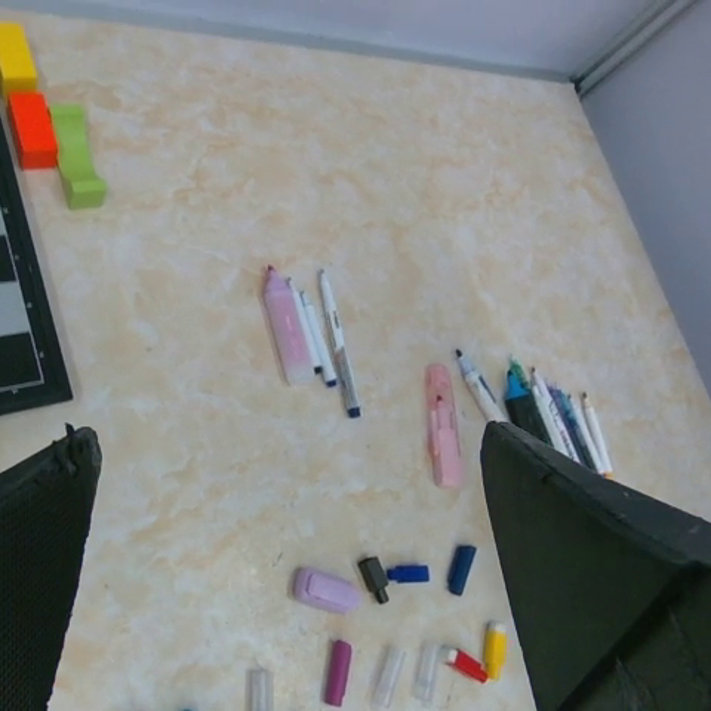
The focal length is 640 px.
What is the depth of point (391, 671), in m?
0.461
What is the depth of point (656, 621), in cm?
7.9
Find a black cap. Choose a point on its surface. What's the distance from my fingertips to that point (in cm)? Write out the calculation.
Where the fingertips would meet: at (294, 439), depth ≈ 14.9 cm
Black cap: at (369, 566), depth ≈ 47.6 cm
Ahead = object depth − fingertip depth = 47.6 − 14.9 = 32.7 cm
Right of the fingertips ≈ 5.5 cm
Down from the fingertips ≈ 13.8 cm
Distance = √(ahead² + right² + down²) = √(32.7² + 5.5² + 13.8²) = 35.9 cm
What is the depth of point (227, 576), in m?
0.440
